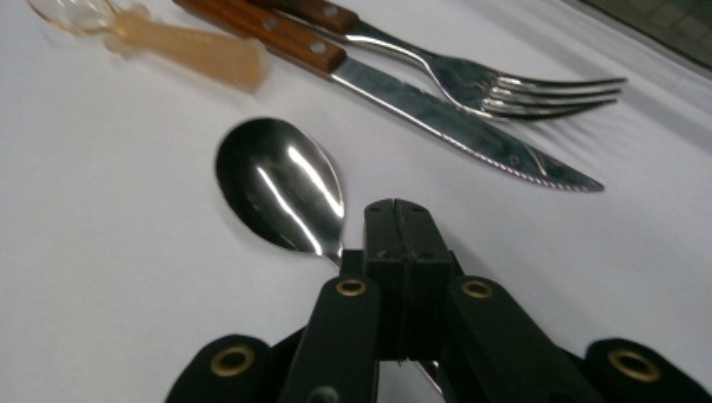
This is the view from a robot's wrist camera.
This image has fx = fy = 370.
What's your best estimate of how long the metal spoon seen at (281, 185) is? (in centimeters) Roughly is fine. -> 5
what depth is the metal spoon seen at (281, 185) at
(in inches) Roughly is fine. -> 5
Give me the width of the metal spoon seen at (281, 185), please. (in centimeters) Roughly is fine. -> 4
